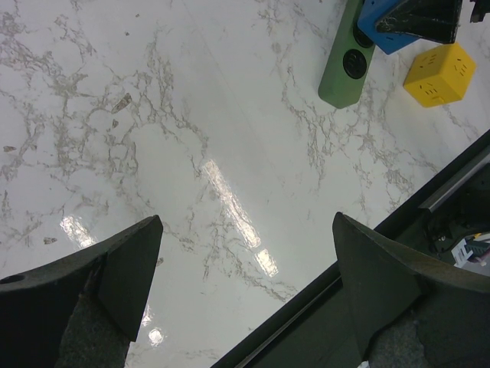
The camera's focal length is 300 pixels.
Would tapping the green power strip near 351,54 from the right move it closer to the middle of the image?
yes

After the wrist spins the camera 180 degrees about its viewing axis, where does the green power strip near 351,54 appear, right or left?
left

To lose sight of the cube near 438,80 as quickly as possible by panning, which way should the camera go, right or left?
left

